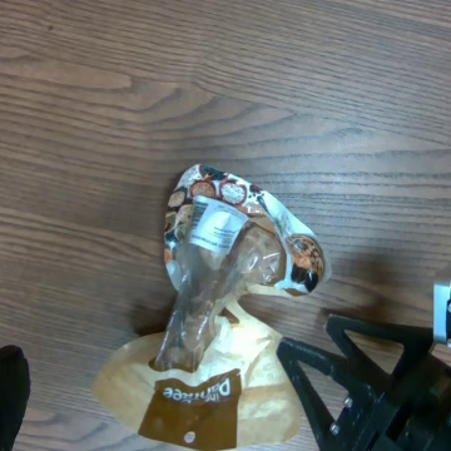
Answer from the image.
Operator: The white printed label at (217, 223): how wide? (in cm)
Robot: 3.3 cm
